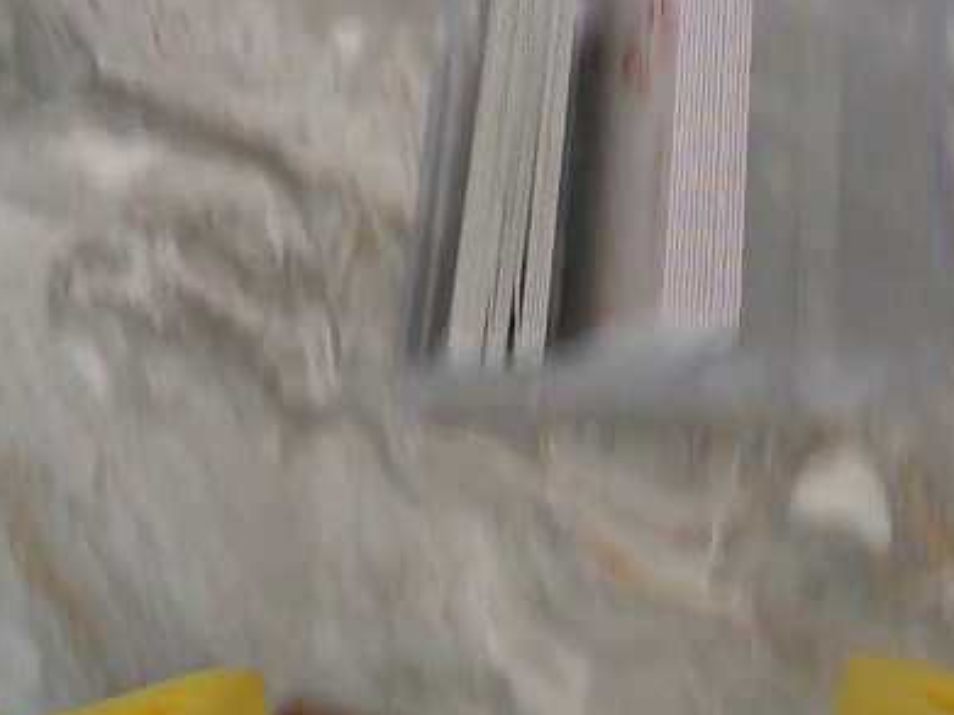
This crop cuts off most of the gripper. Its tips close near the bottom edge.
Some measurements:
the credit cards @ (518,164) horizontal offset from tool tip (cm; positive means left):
0.5
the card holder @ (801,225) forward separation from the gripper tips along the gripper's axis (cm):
14.0
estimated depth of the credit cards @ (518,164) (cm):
17.6
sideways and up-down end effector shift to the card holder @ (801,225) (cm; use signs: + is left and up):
-6.0, 0.4
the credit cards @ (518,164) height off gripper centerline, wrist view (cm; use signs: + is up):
2.7
